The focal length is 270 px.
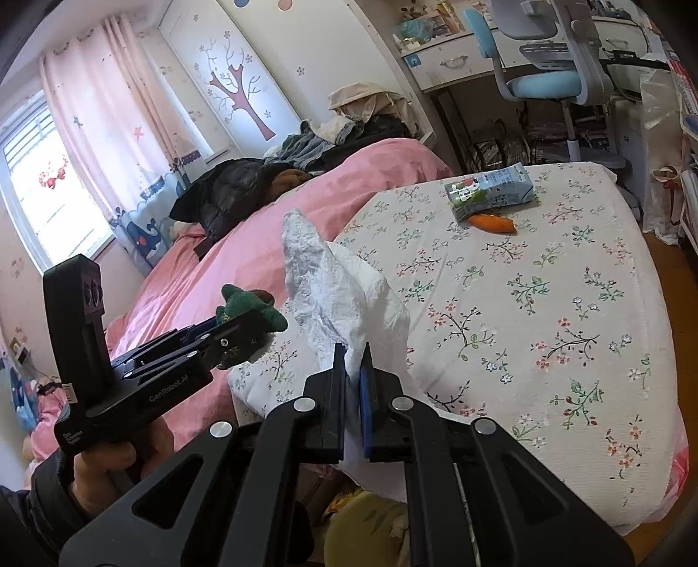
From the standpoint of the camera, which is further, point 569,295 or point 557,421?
point 569,295

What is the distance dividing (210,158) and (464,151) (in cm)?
156.3

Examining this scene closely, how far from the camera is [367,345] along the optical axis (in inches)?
4.55

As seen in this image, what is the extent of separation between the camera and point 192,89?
130.4cm

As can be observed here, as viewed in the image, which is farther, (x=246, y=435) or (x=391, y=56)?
(x=391, y=56)

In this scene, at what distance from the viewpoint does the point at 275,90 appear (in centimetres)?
117.7

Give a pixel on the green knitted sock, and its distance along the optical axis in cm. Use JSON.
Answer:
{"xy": [248, 300], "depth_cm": 19.4}

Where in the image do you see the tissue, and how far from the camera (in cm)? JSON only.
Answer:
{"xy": [344, 300], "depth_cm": 12.6}

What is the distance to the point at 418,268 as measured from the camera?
32.8 cm

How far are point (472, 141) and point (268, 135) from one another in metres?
1.25

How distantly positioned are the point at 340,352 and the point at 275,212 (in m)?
0.70

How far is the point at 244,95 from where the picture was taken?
50.07 inches

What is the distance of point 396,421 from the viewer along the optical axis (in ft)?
0.24

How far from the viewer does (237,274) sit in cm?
50.0

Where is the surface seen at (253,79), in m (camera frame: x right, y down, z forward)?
(-0.547, -1.189, 1.160)

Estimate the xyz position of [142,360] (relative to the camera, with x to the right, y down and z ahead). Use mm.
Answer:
(-153, 57, 152)

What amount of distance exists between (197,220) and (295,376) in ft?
3.83

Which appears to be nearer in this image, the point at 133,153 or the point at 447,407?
the point at 447,407

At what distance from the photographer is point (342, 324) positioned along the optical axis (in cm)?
12.1
